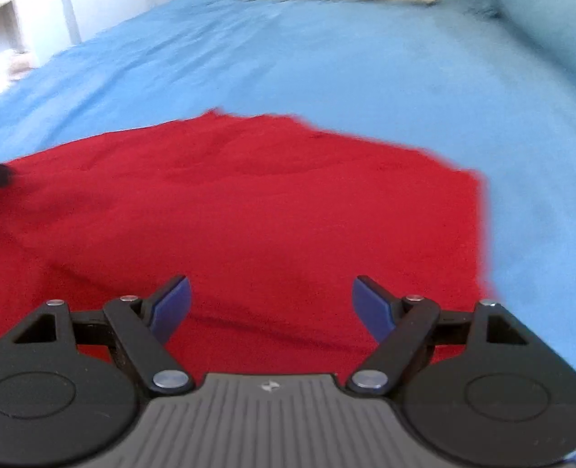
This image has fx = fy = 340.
> Estimate how far from the lens the point at (x=389, y=318) is.
9.8 cm.
> Depth to the point at (x=252, y=346), please.
17.2 cm.
> What distance is the point at (x=356, y=109) from the camera at?
35.8 cm.
> Which object, the point at (x=286, y=215) or the point at (x=330, y=62), has more distance to the camera?
The point at (x=330, y=62).
> the depth at the point at (x=72, y=103)?
43.5 cm.
